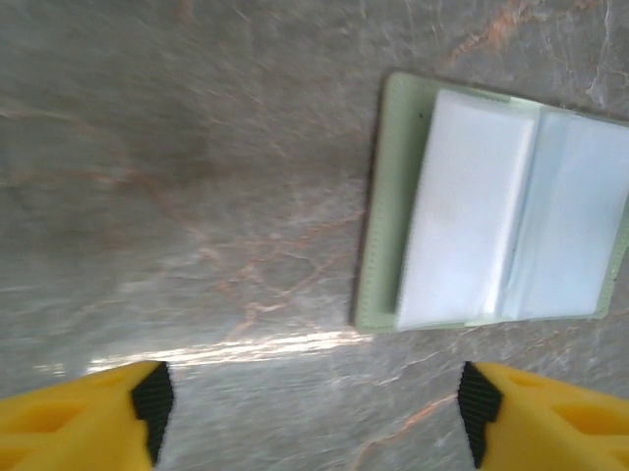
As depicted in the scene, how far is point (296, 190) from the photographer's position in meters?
0.143

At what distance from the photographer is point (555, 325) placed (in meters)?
0.212

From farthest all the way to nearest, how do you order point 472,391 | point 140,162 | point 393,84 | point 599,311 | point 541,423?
1. point 599,311
2. point 393,84
3. point 140,162
4. point 472,391
5. point 541,423

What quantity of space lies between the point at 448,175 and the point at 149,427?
13.4cm

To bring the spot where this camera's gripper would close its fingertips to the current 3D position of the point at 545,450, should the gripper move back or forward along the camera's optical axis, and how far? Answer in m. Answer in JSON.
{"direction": "back", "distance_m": 0.028}

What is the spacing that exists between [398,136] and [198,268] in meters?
0.089

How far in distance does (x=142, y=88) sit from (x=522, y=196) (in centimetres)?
15.9

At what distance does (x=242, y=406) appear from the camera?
6.13 inches

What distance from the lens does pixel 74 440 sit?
0.062 meters

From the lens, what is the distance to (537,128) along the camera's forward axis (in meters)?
0.168

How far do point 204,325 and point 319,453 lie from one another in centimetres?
8.6

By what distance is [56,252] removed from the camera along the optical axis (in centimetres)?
12.0

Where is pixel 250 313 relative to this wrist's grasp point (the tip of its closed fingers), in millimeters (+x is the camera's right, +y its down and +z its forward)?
(-24, -5, 54)

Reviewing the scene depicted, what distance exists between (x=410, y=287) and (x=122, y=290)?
0.109 metres

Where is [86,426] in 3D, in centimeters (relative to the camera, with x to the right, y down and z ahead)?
(-3.8, 3.3, 6.5)

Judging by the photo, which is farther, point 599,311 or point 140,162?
point 599,311

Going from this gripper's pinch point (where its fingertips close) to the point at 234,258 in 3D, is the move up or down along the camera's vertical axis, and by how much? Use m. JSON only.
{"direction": "up", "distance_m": 0.027}

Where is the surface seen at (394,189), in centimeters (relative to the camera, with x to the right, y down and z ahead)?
(3.3, -1.8, 15.1)

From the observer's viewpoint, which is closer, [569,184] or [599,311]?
[569,184]

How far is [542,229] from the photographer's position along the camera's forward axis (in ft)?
0.596

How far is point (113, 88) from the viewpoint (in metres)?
0.115

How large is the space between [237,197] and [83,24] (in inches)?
2.63

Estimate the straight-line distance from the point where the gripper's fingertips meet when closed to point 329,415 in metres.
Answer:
0.091

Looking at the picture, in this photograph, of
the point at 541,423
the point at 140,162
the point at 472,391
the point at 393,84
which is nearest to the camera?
the point at 541,423

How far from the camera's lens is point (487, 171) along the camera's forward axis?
163 millimetres

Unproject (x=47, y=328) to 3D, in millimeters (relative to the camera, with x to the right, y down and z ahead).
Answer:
(-85, 30, 124)

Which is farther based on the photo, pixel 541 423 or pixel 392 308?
pixel 392 308
